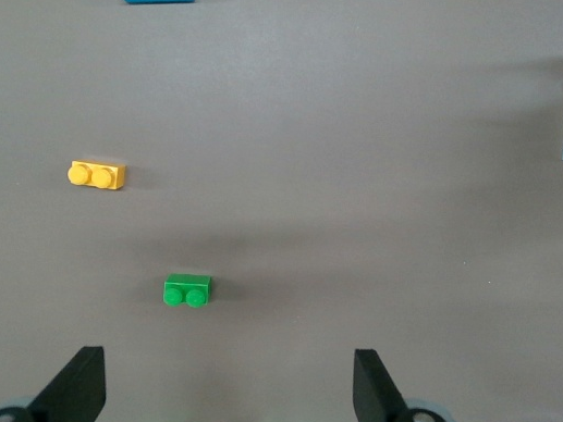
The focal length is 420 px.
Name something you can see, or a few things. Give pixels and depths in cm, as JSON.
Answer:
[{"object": "table", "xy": [224, 368], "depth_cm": 67.5}]

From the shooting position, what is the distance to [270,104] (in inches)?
23.50

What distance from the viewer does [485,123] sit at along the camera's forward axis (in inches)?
24.59

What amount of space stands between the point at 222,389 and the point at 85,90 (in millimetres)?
505

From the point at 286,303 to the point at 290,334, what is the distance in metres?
0.052

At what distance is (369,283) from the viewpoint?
2.174 feet

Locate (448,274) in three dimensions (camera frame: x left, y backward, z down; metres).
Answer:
(-0.257, -0.669, 0.098)

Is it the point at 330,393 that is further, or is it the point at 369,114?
the point at 330,393

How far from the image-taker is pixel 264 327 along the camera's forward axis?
26.19 inches

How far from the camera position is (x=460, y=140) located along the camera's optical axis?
627 millimetres

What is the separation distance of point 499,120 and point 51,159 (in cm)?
65.2

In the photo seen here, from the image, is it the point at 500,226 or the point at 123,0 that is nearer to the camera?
the point at 123,0

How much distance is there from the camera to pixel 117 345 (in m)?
0.654

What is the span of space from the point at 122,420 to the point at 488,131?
0.728 metres

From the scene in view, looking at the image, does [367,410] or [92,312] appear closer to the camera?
[367,410]

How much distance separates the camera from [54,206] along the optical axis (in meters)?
0.602

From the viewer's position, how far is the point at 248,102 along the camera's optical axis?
59.4cm

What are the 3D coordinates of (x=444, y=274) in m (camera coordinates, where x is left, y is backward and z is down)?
(-0.252, -0.669, 0.098)
